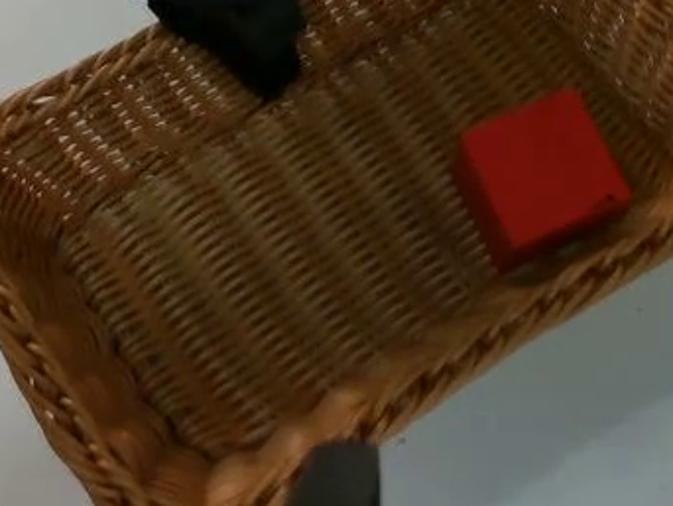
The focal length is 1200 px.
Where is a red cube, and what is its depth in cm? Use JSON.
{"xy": [540, 178], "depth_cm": 44.4}
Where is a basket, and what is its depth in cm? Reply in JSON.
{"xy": [225, 282], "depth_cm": 48.8}
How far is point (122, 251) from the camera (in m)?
0.49
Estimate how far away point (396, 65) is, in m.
0.53
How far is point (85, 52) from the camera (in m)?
0.55
